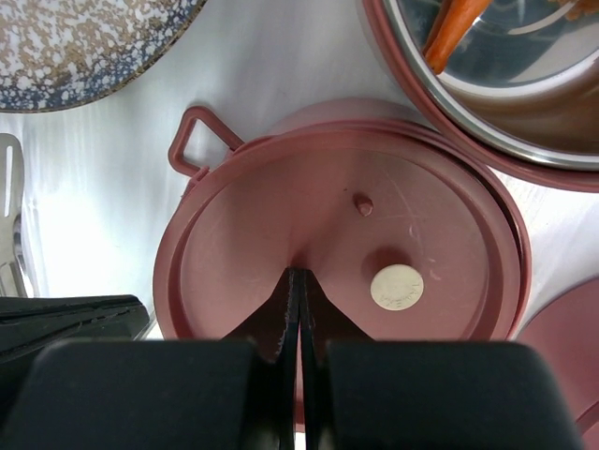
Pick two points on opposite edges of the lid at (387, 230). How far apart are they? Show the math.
Physical size ≈ 13.0 cm
Edge pixels: (166, 230), (512, 230)
Size in the image = 512 − 166 = 346 px
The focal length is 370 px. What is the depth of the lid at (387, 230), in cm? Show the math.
Distance from the camera = focal length × physical size ÷ size in the image = 370 × 13.0 ÷ 346 = 13.9 cm
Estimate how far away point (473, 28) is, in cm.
16.2
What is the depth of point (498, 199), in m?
0.130
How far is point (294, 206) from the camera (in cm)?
14.0
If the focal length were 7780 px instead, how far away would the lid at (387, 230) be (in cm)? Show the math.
Distance from the camera = focal length × physical size ÷ size in the image = 7780 × 13.0 ÷ 346 = 292.3 cm
